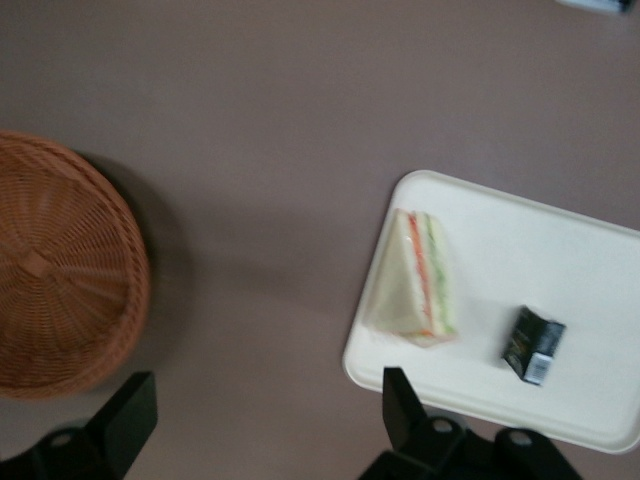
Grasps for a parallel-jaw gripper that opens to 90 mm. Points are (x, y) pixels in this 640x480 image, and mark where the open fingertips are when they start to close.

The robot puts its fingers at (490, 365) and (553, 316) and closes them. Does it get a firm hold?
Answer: No

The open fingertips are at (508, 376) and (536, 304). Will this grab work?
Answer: Yes

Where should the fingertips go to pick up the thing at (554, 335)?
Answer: [[499, 337], [558, 352]]

